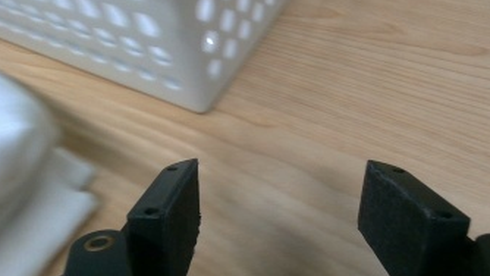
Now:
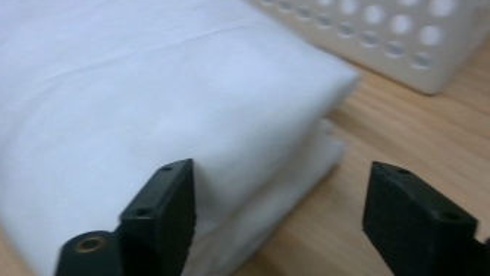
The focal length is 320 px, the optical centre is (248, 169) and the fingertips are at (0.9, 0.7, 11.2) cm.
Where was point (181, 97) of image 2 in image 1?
out of view
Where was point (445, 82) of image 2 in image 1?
[215, 97]
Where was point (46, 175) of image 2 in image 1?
out of view
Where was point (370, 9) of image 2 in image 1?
[99, 32]
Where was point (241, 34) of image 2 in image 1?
out of view
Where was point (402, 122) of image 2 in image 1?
[172, 150]
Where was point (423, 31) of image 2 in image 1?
[152, 52]
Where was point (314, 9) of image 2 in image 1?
[57, 34]
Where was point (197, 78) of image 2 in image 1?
out of view
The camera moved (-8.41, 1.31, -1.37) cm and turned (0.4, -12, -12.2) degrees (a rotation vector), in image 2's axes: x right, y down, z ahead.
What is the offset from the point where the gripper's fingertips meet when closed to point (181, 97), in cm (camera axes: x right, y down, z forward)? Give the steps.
Same point in image 1: out of view, so can't triangulate
Estimated depth ≈ 11.8 cm
Right of the camera = (x − centre x) × depth / focal length = (181 − 248) × 11.8 / 320 = -2.5 cm
Down from the camera = (y − centre y) × depth / focal length = (97 − 169) × 11.8 / 320 = -2.7 cm
Offset = (right, down, depth) − fingertips = (-2.5, -2.7, 11.8) − (0.9, 0.7, 11.2) = (-3.4, -3.4, 0.6) cm
Between the fingers? no
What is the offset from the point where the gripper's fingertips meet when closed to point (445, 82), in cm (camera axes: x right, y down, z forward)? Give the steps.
Same point in image 1: (215, 97)
Lens distortion: small
With the camera's turn undone = (215, 97) rotated by (-0.4, 12, 12.2) degrees = (298, 101)
Shift in x = 298 − 445 = -147 px
Pixels from centre = 298 − 248 = 50 px
Depth = (focal length × move right − pixels from centre × move ahead) / shift = (320 × (-8.41) − 50 × (-1.37)) / (-147) = (-2691.2 − (-68.5)) / (-147) = -2622.7 / (-147) = 17.8 cm
Right of the camera = (x − centre x) × depth / focal length = (445 − 248) × 17.8 / 320 = 11.0 cm
Down from the camera = (y − centre y) × depth / focal length = (82 − 169) × 17.8 / 320 = -4.8 cm
Offset = (right, down, depth) − fingertips = (11.0, -4.8, 17.8) − (0.9, 0.7, 11.2) = (10.1, -5.5, 6.6) cm
Between the fingers? no
